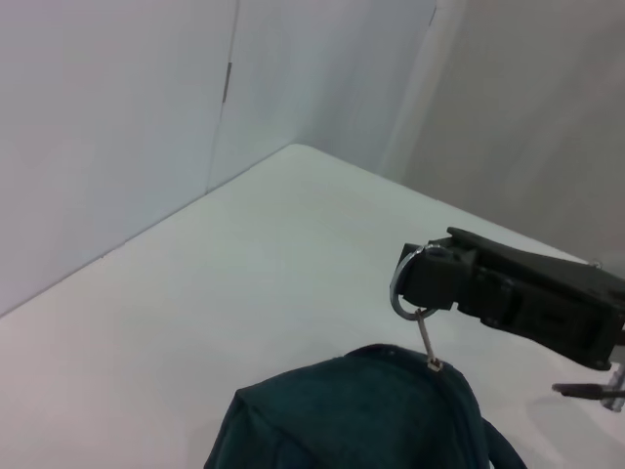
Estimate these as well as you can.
Give me the range from the camera to the spot at pixel (403,139).
About 136.7 centimeters.
In three-dimensional space, how far apart are the spot at pixel (317,171) and the spot at pixel (403,139)?
About 66.1 centimeters.
Judge whether the spot at pixel (418,125) lies more than 60 centimeters away from the camera.
Yes.
Find which of the spot at pixel (229,164) and the spot at pixel (227,294) lies farther from the camera.
The spot at pixel (229,164).
